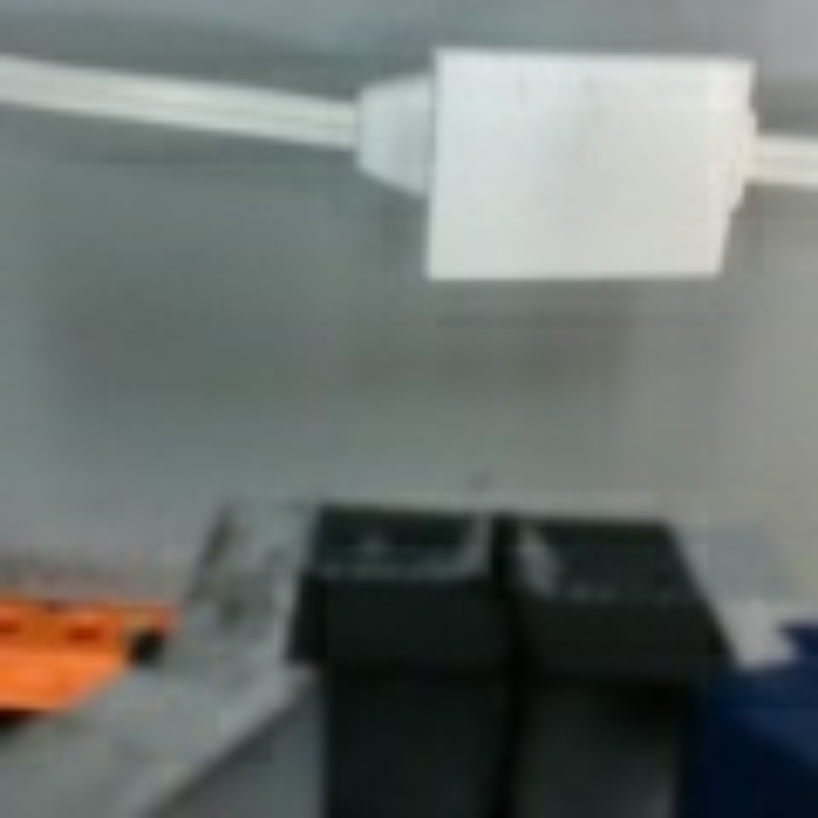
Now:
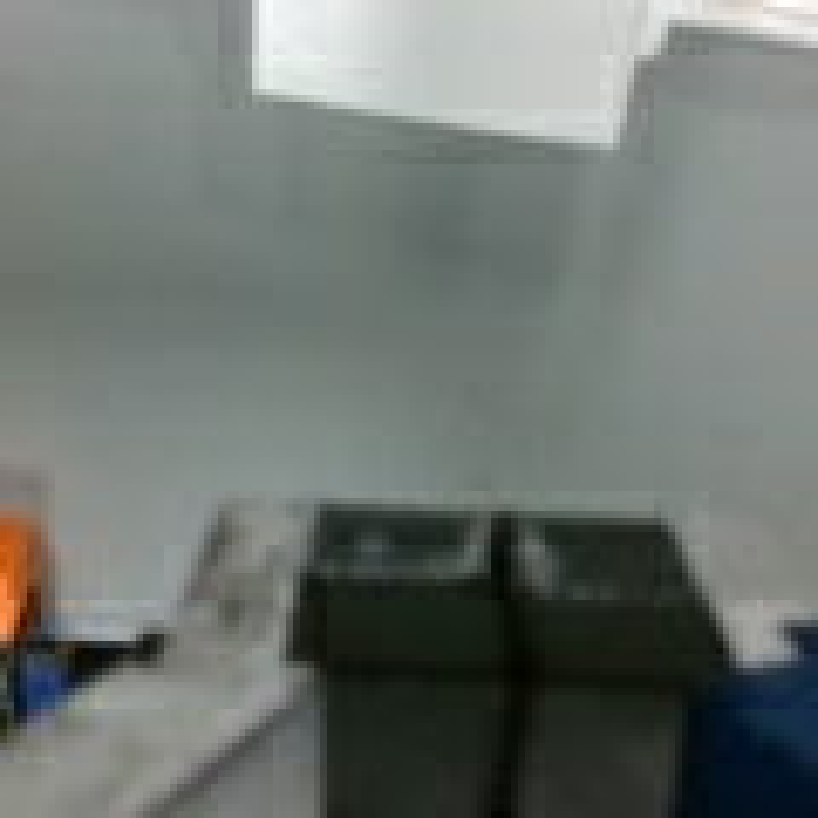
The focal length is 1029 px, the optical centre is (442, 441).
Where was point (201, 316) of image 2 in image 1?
[357, 435]
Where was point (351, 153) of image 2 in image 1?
[485, 296]
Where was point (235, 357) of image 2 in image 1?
[385, 469]
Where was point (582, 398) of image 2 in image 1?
[697, 502]
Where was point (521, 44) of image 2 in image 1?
[631, 213]
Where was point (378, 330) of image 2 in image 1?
[509, 444]
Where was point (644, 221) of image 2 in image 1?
[748, 345]
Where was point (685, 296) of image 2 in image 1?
[790, 409]
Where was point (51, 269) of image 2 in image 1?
[235, 399]
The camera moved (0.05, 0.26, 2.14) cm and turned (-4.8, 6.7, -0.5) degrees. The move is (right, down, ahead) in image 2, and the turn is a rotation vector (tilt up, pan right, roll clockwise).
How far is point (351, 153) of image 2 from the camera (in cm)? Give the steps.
Same point in image 1: (485, 296)
Lens distortion: small
Without the rotation = (485, 296) rotated by (4.8, -6.7, 0.5) degrees = (366, 206)
Disparity in y = 206 - 153 = 53 px
Pixels from centre = 206 - 441 = -235 px
Depth = (focal length × move down - pixels from centre × move ahead) / disparity = (1029 × 0.26 - (-235) × 2.14) / 53 = (267.54 - (-502.9)) / 53 = 770.44 / 53 = 14.5 cm
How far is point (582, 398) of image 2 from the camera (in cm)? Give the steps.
Same point in image 1: (697, 502)
Lens distortion: small
Without the rotation = (697, 502) rotated by (4.8, -6.7, 0.5) degrees = (572, 417)
Disparity in y = 417 - 398 = 19 px
Pixels from centre = 417 - 441 = -24 px
Depth = (focal length × move down - pixels from centre × move ahead) / disparity = (1029 × 0.26 - (-24) × 2.14) / 19 = (267.54 - (-51.36)) / 19 = 318.9 / 19 = 16.8 cm
